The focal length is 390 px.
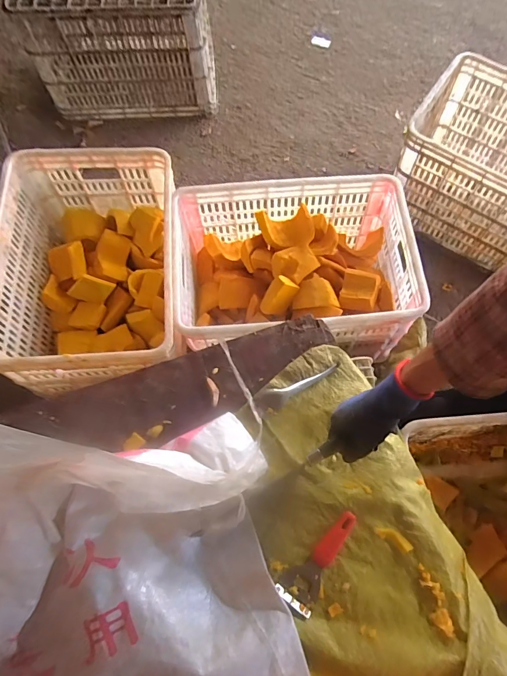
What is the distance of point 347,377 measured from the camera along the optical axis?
0.646m

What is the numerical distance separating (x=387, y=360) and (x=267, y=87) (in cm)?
112.5

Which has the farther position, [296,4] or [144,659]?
[296,4]

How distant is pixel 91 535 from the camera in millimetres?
505

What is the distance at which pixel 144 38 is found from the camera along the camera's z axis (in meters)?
1.257

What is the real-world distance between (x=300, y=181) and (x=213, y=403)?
57.8 centimetres

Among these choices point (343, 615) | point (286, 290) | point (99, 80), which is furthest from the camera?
point (99, 80)

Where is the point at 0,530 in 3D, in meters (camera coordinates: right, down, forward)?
(-0.282, 0.221, 0.440)

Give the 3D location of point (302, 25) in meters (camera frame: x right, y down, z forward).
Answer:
(0.210, -1.230, 1.682)

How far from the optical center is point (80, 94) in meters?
1.390

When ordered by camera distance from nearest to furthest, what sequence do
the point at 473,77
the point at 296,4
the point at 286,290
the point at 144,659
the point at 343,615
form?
the point at 144,659
the point at 343,615
the point at 286,290
the point at 473,77
the point at 296,4

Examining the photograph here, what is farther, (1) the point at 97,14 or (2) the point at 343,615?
(1) the point at 97,14

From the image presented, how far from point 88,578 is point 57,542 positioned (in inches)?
2.39

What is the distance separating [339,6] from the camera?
5.632 feet

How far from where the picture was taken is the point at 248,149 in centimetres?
140.8

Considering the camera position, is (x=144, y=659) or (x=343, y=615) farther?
(x=343, y=615)

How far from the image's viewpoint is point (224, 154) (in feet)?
4.597

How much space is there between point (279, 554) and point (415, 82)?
169.7 cm

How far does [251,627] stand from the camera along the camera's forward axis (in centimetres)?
47.4

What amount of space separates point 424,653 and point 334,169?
1.349 m

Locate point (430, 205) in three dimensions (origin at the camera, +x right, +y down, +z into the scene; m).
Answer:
(0.516, -0.371, 1.120)

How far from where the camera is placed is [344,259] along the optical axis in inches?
41.05

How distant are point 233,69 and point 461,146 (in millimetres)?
876
